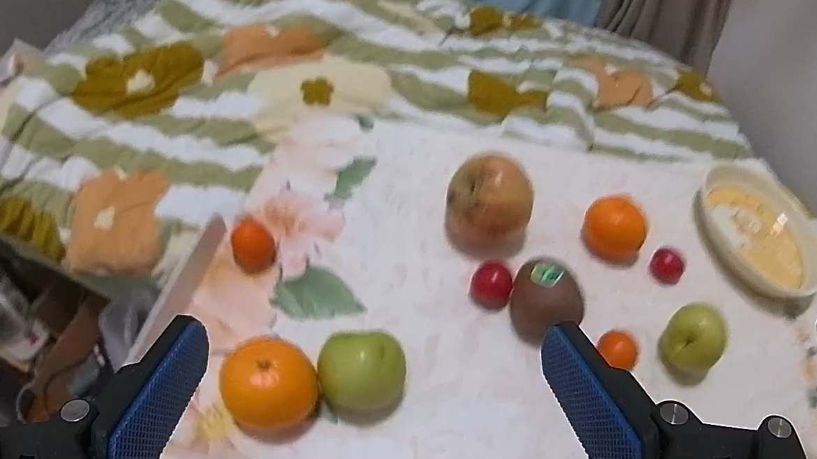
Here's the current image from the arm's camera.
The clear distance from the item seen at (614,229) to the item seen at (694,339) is 71 millimeters.
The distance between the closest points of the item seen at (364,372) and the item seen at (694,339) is 196 millimeters.
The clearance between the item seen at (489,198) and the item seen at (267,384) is 152 millimeters.
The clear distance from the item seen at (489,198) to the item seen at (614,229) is 62 millimeters.
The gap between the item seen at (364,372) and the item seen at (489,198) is 116 millimeters.
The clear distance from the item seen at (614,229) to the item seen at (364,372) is 196 millimeters.
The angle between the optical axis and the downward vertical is 42 deg.
